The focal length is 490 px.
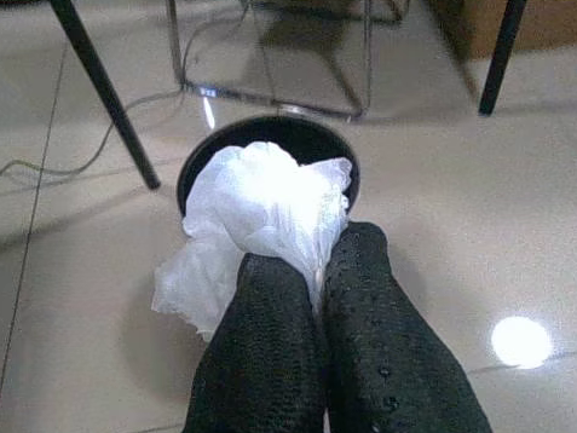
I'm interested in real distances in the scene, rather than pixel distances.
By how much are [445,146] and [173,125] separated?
0.59 metres

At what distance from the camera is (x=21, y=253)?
95.0 centimetres

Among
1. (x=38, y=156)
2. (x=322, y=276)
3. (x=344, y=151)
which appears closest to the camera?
(x=322, y=276)

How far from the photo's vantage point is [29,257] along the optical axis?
94.3 cm

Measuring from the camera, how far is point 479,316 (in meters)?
0.80

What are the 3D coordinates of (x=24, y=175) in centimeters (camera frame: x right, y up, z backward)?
(-58.3, 8.9, -106.5)

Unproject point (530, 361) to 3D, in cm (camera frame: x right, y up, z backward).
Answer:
(35.9, -21.5, -74.9)

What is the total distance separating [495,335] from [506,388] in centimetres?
8.1

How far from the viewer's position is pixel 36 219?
993 mm

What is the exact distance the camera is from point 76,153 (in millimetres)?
1086

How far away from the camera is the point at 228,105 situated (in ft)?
3.73

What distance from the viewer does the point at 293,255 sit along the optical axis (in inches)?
3.34

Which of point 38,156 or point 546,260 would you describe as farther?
point 38,156

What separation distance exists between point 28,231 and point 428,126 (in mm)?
843

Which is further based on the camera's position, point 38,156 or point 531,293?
point 38,156

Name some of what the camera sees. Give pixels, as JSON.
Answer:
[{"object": "crumpled white plastic bag", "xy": [253, 221]}]

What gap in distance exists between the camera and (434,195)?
93.0cm

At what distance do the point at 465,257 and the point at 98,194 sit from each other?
723 millimetres
